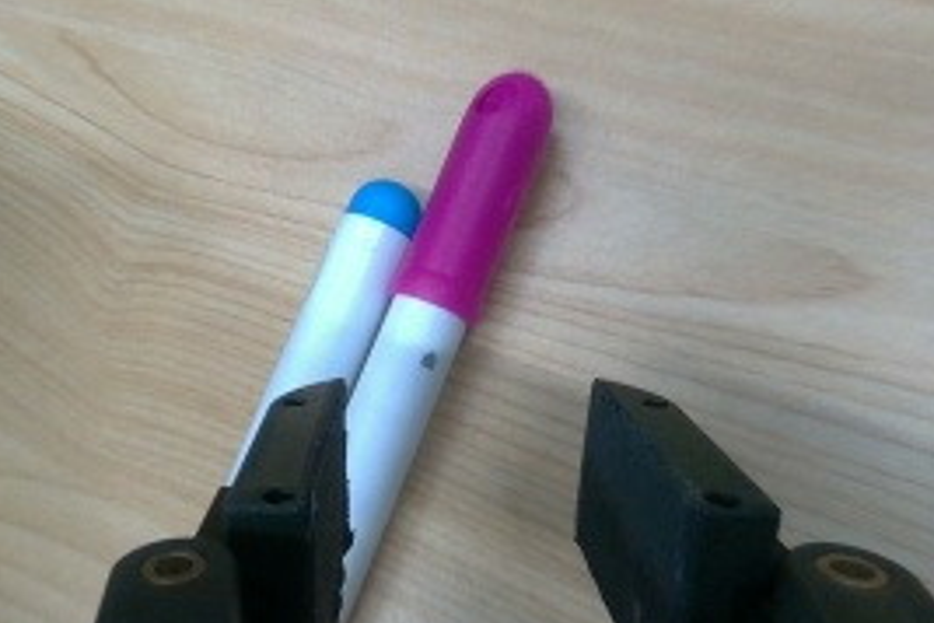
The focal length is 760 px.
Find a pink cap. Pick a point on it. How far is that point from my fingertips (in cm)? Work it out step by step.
Where the fingertips would meet: pixel (450, 456), depth: about 11.2 cm
Pink cap: pixel (446, 274), depth: about 13.4 cm
Forward = object depth - fingertip depth = 13.4 - 11.2 = 2.2 cm
Right of the fingertips: about 0.1 cm
Down from the fingertips: about -3.1 cm
Distance = sqrt(forward^2 + right^2 + down^2) = sqrt(2.2^2 + 0.1^2 + (-3.1)^2) = 3.8 cm
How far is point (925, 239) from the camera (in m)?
0.126
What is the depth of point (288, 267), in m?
0.161
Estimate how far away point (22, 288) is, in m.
0.181
